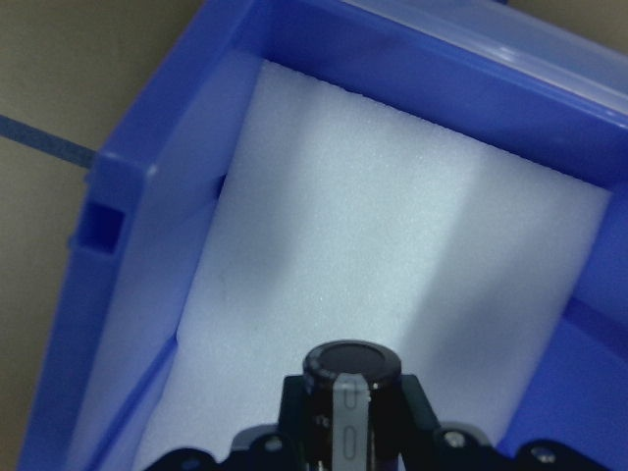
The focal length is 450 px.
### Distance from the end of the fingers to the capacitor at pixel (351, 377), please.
31 mm

